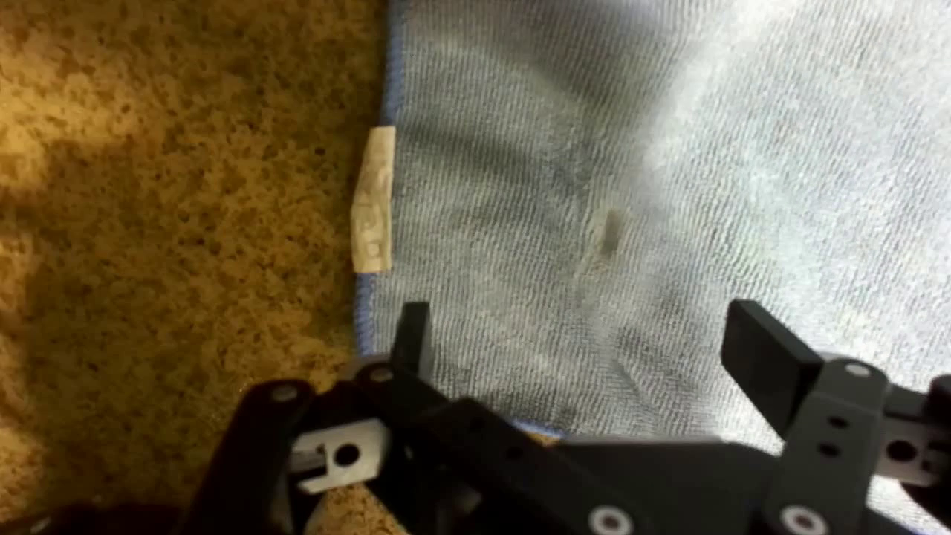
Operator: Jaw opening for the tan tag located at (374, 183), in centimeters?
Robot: 1.1cm
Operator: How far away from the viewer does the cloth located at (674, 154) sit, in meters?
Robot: 0.179m
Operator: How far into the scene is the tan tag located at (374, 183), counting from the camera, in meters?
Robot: 0.170m
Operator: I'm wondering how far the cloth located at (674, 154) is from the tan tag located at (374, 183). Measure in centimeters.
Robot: 9.8cm
